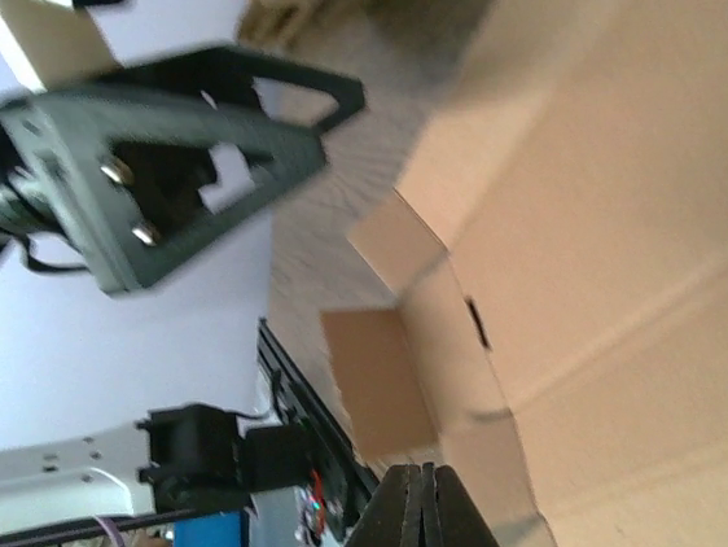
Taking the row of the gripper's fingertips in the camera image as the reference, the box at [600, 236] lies above it.
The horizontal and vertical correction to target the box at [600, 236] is 6.8 cm to the right and 1.6 cm up.
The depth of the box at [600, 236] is 19.1 cm.
